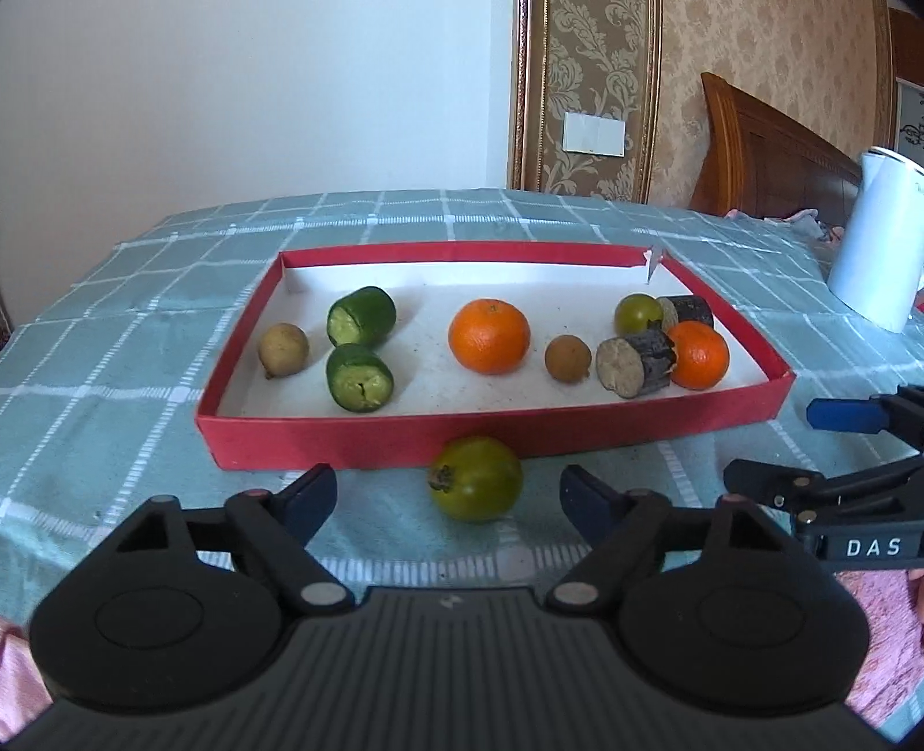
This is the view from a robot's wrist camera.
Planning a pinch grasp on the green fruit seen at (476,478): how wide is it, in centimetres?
3.4
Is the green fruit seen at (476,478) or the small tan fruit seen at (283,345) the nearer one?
green fruit
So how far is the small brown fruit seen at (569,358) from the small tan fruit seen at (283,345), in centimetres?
15.0
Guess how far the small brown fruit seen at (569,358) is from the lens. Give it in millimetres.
222
